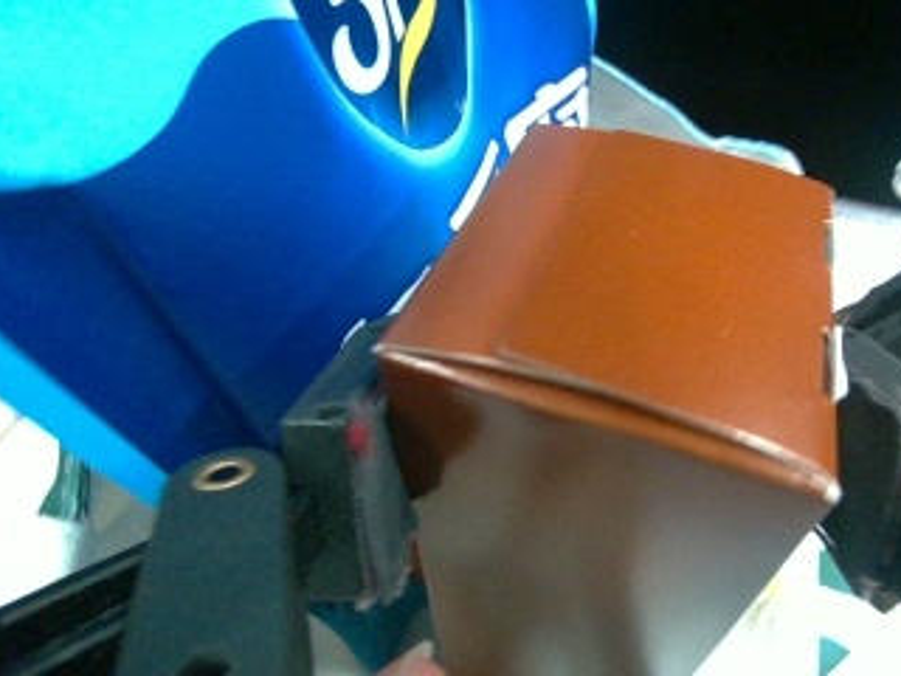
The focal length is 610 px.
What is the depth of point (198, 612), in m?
0.050
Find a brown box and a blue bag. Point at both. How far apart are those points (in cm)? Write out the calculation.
Brown box: at (626, 350), depth ≈ 7.2 cm
Blue bag: at (161, 212), depth ≈ 7.1 cm
Offset across the image ≈ 5.7 cm
Depth offset = 7.2 - 7.1 = 0.1 cm
Straight-line distance = sqrt(offset across the image^2 + depth offset^2) = sqrt(5.7^2 + 0.1^2) = 5.7 cm
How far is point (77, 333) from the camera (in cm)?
6.7
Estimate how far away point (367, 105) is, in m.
0.100
